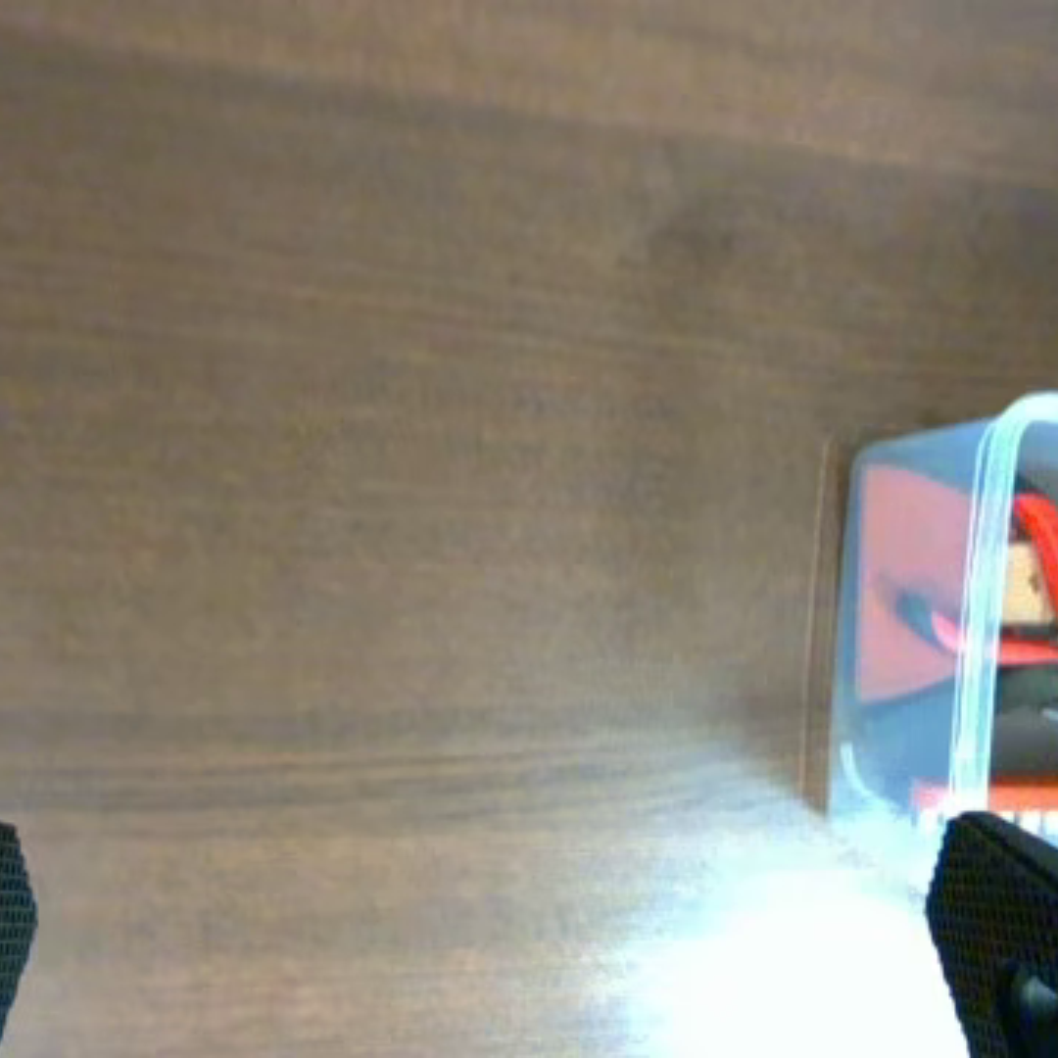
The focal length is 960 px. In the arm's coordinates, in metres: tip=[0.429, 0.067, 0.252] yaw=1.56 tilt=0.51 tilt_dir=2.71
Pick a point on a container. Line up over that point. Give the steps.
Container: at (912, 747)
Spot straight below the gripper: (323, 626)
Offset right in the picture: about 0.214 m
Offset up in the picture: about -0.043 m
Picture right, in the arm's axes = (cos(yaw), sin(yaw)) = (cos(1.56), sin(1.56)) = (0.011, 1.000)
Picture up, in the arm's axes = (-sin(yaw), cos(yaw)) = (-1.000, 0.011)
Move = offset right * picture right + offset up * picture up = 0.214 * (0.011, 1.000) + (-0.043) * (-1.000, 0.011) = (0.045, 0.214) m
New position = tip + move = (0.429, 0.067) + (0.045, 0.214) = (0.474, 0.281) m
Distance to move = sqrt(0.045^2 + 0.214^2) = 0.219 m
Lined up before the move (within 0.02 m)? 0.219 >= 0.02, so no
